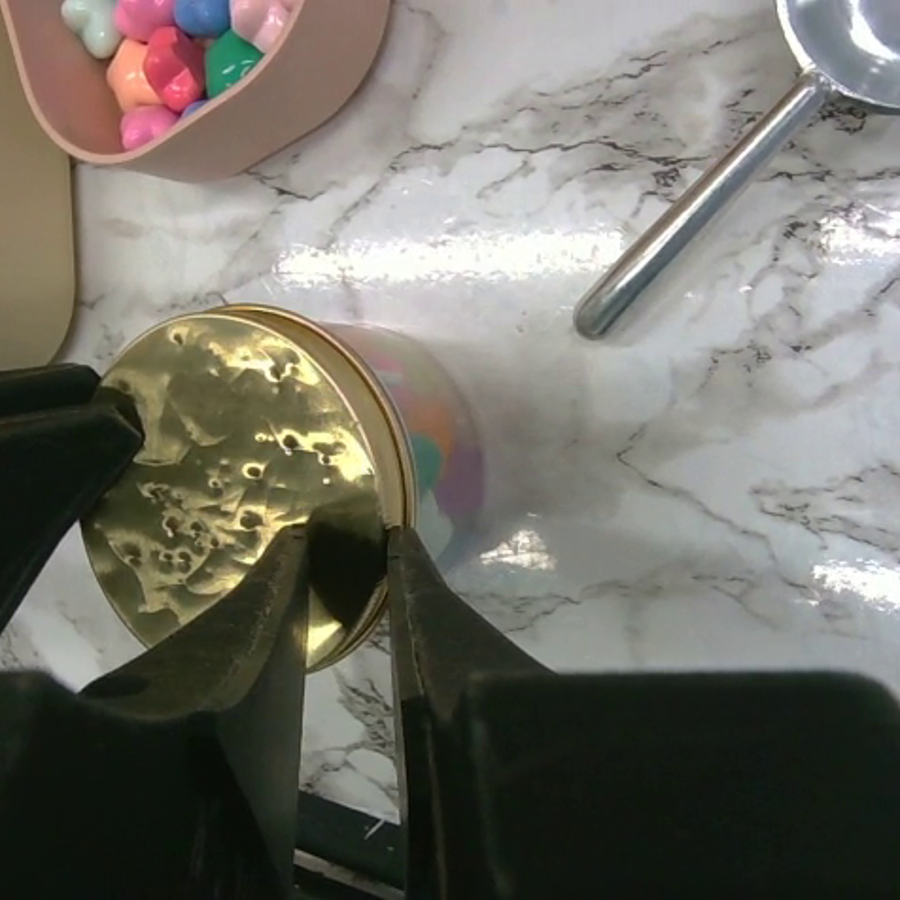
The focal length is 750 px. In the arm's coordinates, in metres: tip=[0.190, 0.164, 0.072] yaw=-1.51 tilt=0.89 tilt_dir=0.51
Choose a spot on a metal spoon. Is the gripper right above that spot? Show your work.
Metal spoon: pixel (891, 50)
Going straight down, the gripper lands at: (351, 548)
Offset right in the picture ≈ 0.091 m
Offset up in the picture ≈ 0.093 m
Picture right, in the arm's axes = (cos(yaw), sin(yaw)) = (cos(-1.51), sin(-1.51)) = (0.061, -0.998)
Picture up, in the arm's axes = (-sin(yaw), cos(yaw)) = (0.998, 0.061)
Move = offset right × picture right + offset up × picture up = 0.091 × (0.061, -0.998) + 0.093 × (0.998, 0.061) = (0.098, -0.085) m
Goal = tip + move = (0.190, 0.164) + (0.098, -0.085) = (0.288, 0.079) m
Length of the move = √(0.098² + (-0.085)²) = 0.130 m
Lined up (within 0.02 m)? 0.130 ≥ 0.02, so no
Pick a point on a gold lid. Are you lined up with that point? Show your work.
Gold lid: pixel (269, 432)
Going straight down, the gripper lands at: (351, 548)
Offset right in the picture ≈ -0.017 m
Offset up in the picture ≈ 0.024 m
Picture right, in the arm's axes = (cos(yaw), sin(yaw)) = (cos(-1.51), sin(-1.51)) = (0.061, -0.998)
Picture up, in the arm's axes = (-sin(yaw), cos(yaw)) = (0.998, 0.061)
Move = offset right × picture right + offset up × picture up = -0.017 × (0.061, -0.998) + 0.024 × (0.998, 0.061) = (0.023, 0.018) m
Goal = tip + move = (0.190, 0.164) + (0.023, 0.018) = (0.213, 0.182) m
Length of the move = √(0.023² + 0.018²) = 0.029 m
Lined up (within 0.02 m)? 0.029 ≥ 0.02, so no
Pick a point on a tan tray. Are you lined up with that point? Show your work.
Tan tray: pixel (17, 237)
Going straight down, the gripper lands at: (351, 548)
Offset right in the picture ≈ -0.138 m
Offset up in the picture ≈ 0.080 m
Picture right, in the arm's axes = (cos(yaw), sin(yaw)) = (cos(-1.51), sin(-1.51)) = (0.061, -0.998)
Picture up, in the arm's axes = (-sin(yaw), cos(yaw)) = (0.998, 0.061)
Move = offset right × picture right + offset up × picture up = -0.138 × (0.061, -0.998) + 0.080 × (0.998, 0.061) = (0.071, 0.143) m
Goal = tip + move = (0.190, 0.164) + (0.071, 0.143) = (0.261, 0.307) m
Length of the move = √(0.071² + 0.143²) = 0.160 m
Lined up (within 0.02 m)? 0.160 ≥ 0.02, so no
